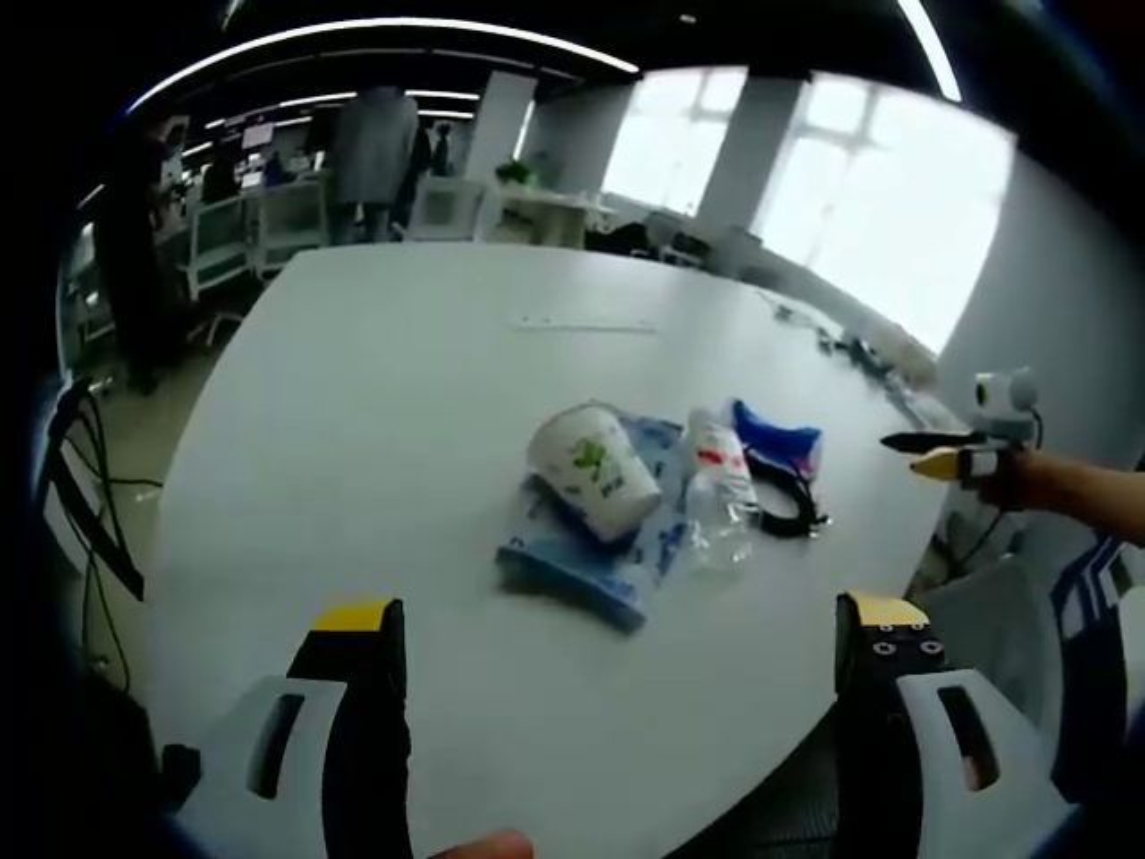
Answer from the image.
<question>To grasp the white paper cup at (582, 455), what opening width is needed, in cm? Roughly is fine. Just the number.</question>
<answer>6</answer>
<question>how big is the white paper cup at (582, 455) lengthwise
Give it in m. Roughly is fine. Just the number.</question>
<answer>0.09</answer>
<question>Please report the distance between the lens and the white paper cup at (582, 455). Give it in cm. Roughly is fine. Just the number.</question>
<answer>25</answer>
